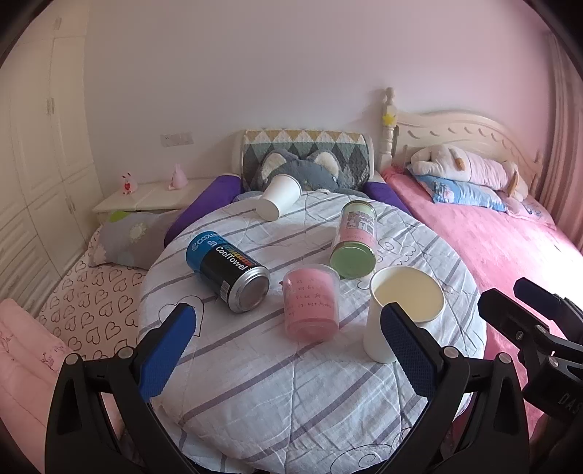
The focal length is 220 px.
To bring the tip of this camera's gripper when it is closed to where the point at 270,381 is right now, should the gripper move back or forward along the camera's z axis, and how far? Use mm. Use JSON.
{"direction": "forward", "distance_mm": 57}

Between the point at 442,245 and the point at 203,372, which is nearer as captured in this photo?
the point at 203,372

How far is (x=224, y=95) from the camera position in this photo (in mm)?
1094

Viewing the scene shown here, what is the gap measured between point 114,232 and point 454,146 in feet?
6.498

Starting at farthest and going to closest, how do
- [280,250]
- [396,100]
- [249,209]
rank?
[396,100] > [249,209] > [280,250]

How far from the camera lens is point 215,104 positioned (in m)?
1.122

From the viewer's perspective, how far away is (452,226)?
71.5 centimetres

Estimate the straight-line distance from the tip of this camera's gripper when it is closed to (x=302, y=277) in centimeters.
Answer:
11.1

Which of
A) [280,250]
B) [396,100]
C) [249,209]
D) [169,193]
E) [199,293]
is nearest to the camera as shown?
[199,293]

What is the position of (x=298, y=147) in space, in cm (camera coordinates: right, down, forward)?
(6.2, -47.4, 108.1)

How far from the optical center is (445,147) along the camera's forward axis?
0.962 meters

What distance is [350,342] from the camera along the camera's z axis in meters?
0.224

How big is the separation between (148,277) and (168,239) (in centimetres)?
42.0

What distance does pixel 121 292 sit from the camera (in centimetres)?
80.4

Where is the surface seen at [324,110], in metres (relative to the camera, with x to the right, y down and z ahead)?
(0.219, -0.733, 1.108)

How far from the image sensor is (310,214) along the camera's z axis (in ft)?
1.538

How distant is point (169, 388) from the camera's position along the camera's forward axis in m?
0.169

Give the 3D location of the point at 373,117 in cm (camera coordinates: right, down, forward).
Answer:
(50.7, -70.8, 109.7)

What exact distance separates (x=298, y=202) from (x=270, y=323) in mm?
324

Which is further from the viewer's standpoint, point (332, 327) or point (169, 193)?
point (169, 193)

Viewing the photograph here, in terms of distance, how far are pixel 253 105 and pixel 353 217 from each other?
1.125 meters

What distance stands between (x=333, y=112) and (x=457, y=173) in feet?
2.582

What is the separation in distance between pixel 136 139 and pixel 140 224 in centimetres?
78.1

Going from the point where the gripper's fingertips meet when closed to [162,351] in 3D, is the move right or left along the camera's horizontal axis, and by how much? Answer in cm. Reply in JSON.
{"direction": "left", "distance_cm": 5.0}

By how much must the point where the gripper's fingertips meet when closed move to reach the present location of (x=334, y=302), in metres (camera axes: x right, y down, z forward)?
(0.050, 0.029, 0.092)

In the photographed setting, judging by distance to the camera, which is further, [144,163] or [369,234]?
[144,163]

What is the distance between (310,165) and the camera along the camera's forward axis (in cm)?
98.9
